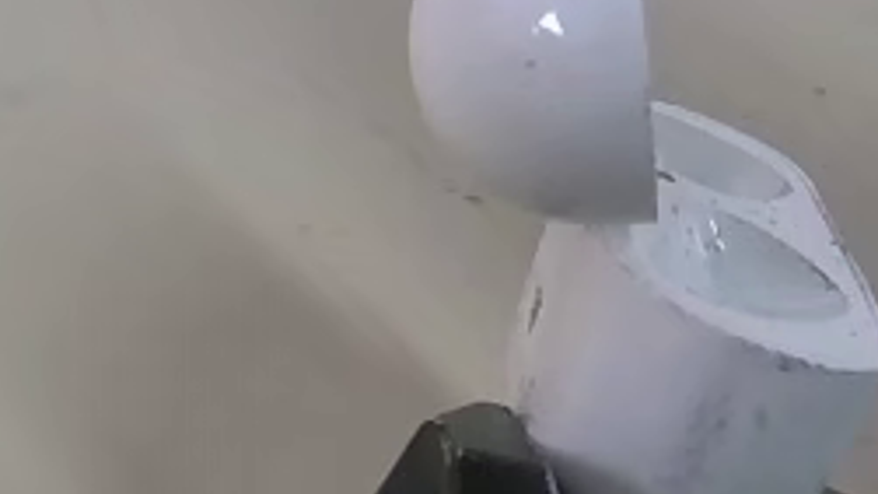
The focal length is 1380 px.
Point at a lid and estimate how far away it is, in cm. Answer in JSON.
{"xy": [529, 47], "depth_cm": 7.0}
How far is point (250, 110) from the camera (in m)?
0.187
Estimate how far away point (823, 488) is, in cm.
8.1
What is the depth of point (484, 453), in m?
0.079
